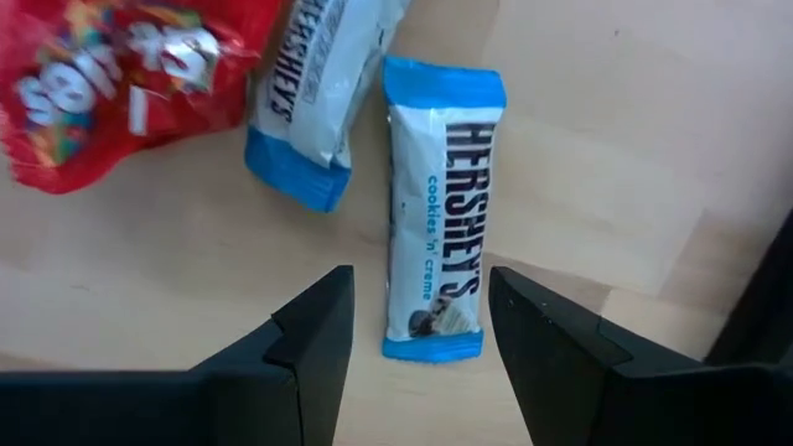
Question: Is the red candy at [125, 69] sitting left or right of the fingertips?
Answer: left

